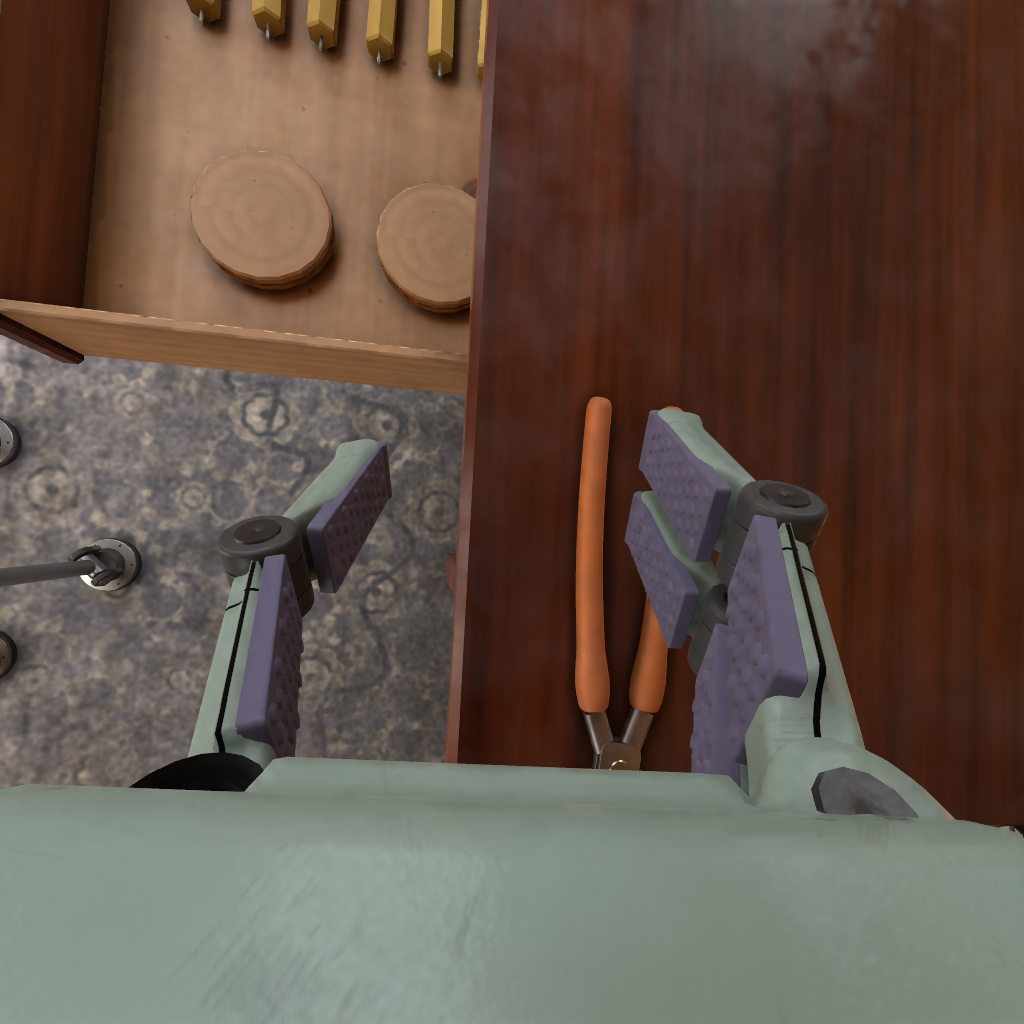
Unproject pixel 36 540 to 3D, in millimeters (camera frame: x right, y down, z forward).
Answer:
(-869, 52, 857)

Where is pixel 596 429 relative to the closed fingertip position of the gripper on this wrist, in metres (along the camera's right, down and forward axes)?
(0.045, -0.040, 0.120)

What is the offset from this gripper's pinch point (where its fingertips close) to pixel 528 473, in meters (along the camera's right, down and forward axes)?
(0.009, -0.017, 0.126)

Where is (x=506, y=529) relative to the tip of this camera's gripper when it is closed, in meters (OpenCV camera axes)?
(-0.003, 0.014, 0.123)

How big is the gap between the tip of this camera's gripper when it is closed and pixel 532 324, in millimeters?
164

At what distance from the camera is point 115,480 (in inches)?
34.77

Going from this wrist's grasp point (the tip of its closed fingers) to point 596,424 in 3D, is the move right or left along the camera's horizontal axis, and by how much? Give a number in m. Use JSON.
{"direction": "right", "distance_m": 0.045}

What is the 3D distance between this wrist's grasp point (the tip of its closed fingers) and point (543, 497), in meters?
0.13

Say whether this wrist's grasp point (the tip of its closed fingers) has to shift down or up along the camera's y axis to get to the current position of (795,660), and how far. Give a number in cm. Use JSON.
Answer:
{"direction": "down", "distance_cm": 2.1}

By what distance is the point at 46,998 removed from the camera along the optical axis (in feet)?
0.08

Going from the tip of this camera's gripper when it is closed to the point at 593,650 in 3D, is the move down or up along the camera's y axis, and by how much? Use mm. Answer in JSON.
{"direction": "down", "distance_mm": 76}

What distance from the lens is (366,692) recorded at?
3.136 feet

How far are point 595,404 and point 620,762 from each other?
0.623 ft

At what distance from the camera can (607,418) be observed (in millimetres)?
252

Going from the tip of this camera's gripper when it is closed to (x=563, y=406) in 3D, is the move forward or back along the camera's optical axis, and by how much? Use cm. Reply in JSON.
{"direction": "forward", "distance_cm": 13.1}

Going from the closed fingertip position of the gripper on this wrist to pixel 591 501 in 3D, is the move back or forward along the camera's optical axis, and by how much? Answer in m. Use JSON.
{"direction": "forward", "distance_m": 0.118}

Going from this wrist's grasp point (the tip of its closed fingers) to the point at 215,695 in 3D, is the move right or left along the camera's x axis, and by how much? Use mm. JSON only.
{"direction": "left", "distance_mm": 42}

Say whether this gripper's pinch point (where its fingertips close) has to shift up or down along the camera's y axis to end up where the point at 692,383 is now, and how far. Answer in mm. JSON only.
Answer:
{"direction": "up", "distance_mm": 72}
